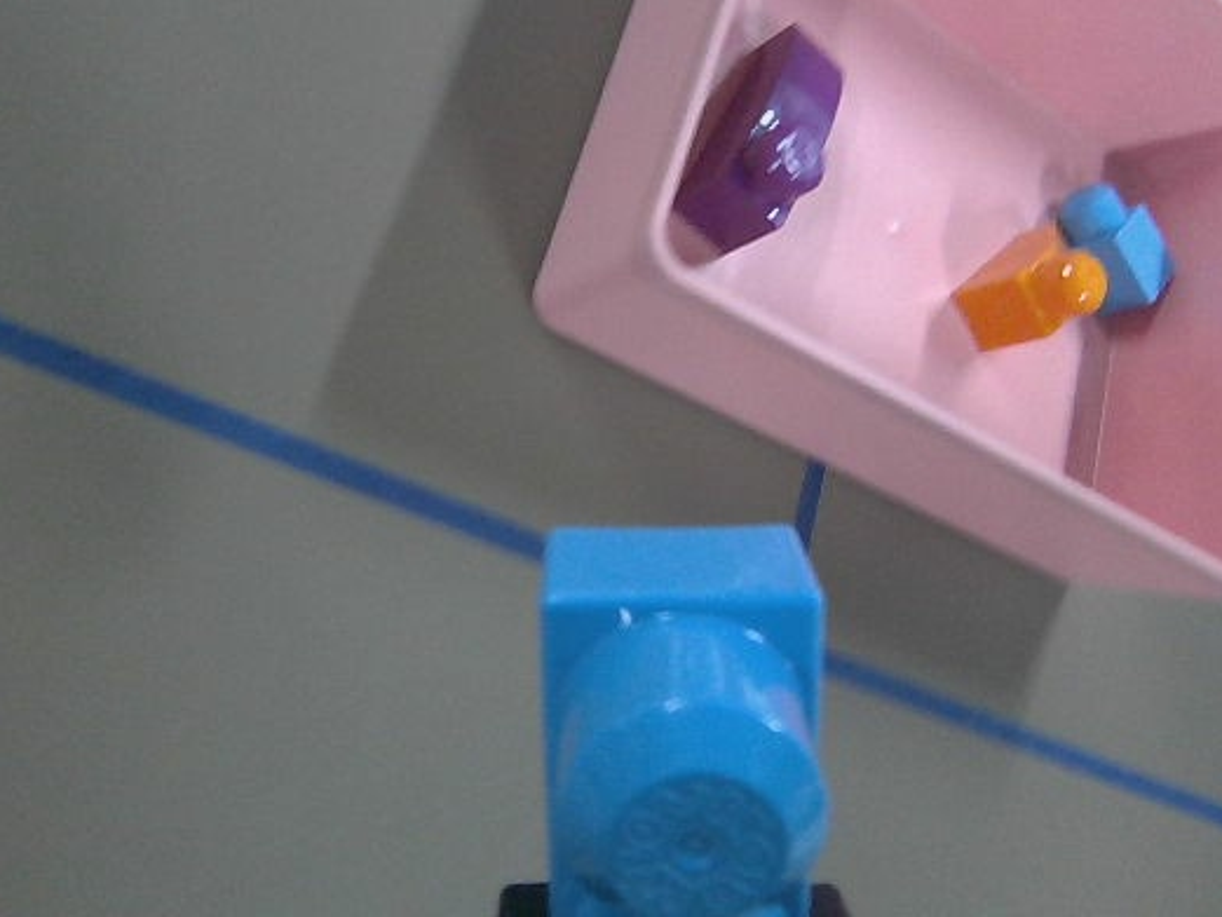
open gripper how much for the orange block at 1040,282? Around 5.8 centimeters.
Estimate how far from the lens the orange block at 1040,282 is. Around 47.0 centimeters.
